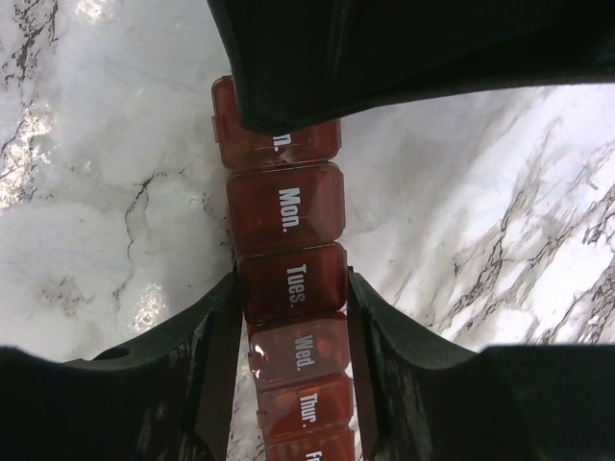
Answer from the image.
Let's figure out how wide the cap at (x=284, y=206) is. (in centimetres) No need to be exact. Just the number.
3
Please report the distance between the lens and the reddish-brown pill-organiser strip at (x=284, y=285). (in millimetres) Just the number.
134
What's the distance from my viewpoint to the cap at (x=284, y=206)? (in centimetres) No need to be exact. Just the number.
13
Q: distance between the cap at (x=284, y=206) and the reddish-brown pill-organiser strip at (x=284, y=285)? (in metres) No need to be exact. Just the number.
0.03
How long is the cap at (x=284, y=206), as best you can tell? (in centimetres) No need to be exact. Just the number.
4
